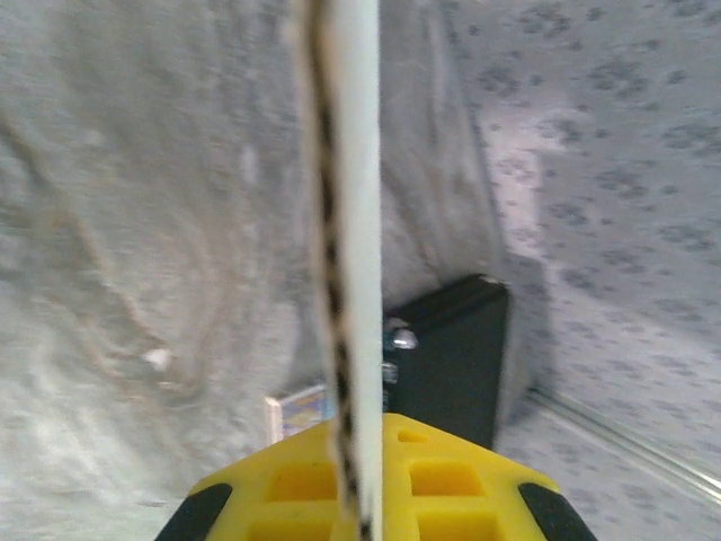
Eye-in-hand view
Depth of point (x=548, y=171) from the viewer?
Around 530mm.
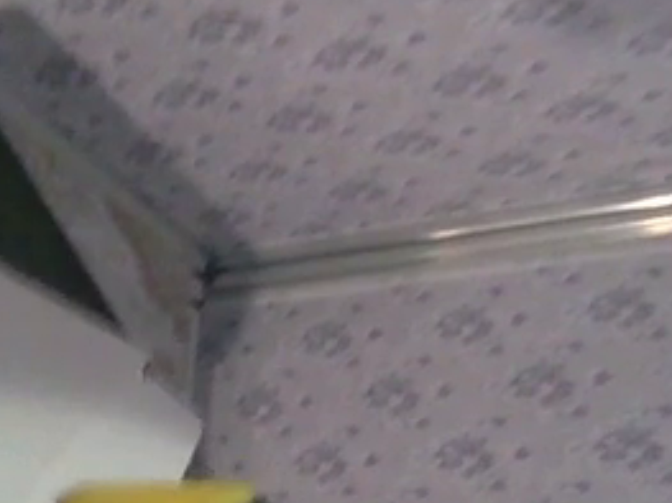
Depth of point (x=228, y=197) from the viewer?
Around 879mm.
